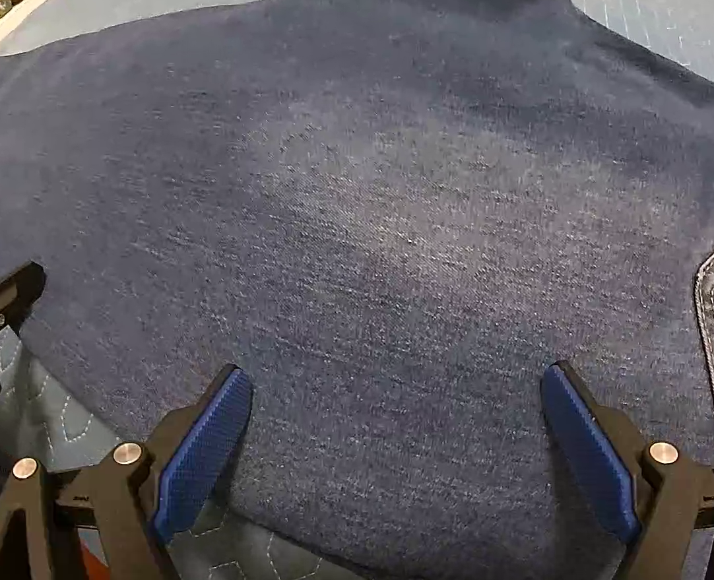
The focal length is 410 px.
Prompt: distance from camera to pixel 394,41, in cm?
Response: Looks like 17.2 cm.

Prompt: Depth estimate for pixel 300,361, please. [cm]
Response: Pixel 300,361 sits about 12.6 cm away.

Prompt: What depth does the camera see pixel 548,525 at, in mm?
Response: The depth is 97 mm.

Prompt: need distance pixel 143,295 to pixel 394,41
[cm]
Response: Around 16.2 cm, point to point.

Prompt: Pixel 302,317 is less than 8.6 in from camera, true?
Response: yes

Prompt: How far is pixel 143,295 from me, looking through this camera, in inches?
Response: It's 5.6 in away.

